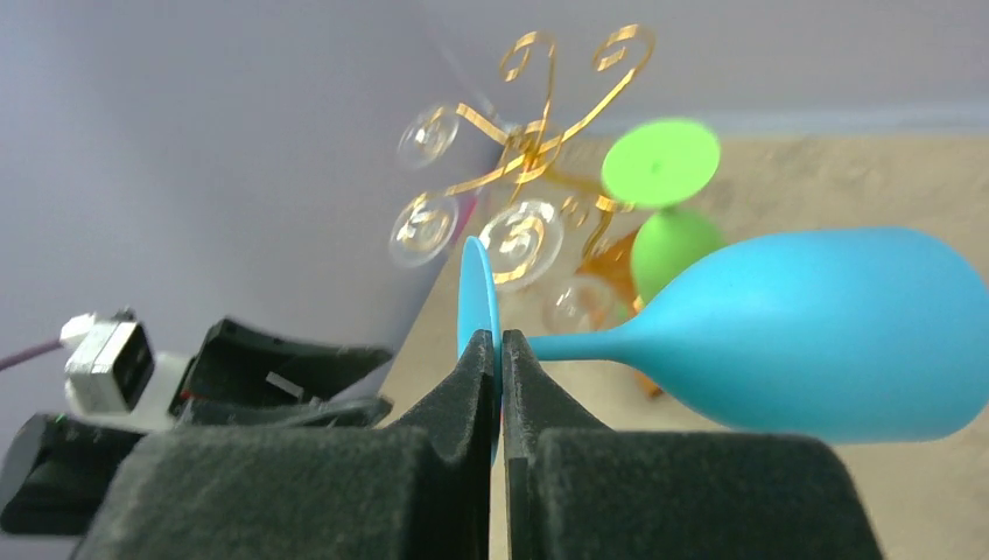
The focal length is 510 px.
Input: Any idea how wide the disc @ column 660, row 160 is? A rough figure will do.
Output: 77 mm
